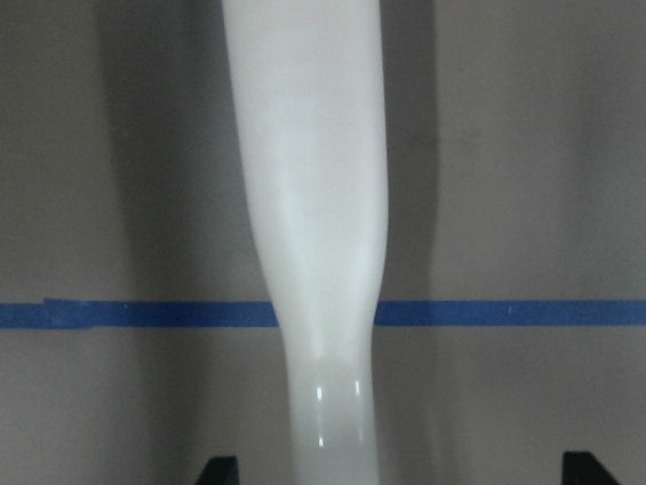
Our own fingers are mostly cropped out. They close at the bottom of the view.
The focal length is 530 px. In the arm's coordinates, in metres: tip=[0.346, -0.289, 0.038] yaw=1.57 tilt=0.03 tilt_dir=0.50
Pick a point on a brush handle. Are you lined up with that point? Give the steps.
Brush handle: pixel (304, 56)
Going straight down, the gripper lands at: (388, 409)
Error right in the image: about -0.023 m
Error up in the image: about 0.114 m
Image right, in the arm's axes = (cos(yaw), sin(yaw)) = (cos(1.57), sin(1.57)) = (0.001, 1.000)
Image up, in the arm's axes = (-sin(yaw), cos(yaw)) = (-1.000, 0.001)
Move = error right * image right + error up * image up = -0.023 * (0.001, 1.000) + 0.114 * (-1.000, 0.001) = (-0.114, -0.023) m
Goal = tip + move = (0.346, -0.289) + (-0.114, -0.023) = (0.232, -0.312) m
Distance to move = sqrt((-0.114)^2 + (-0.023)^2) = 0.116 m
Lined up (within 0.02 m)? 0.116 >= 0.02, so no
